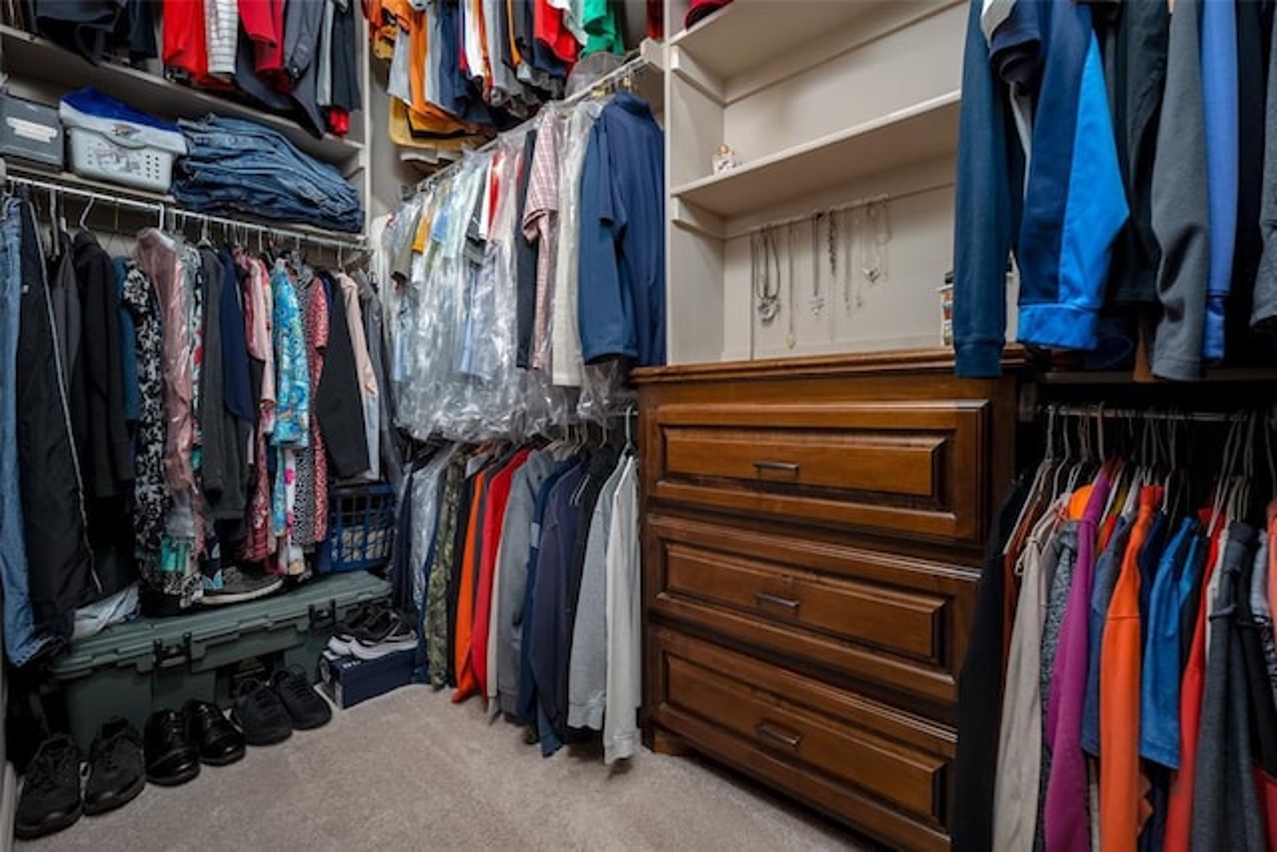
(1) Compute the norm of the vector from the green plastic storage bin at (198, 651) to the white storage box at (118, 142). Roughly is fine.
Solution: 142 centimeters
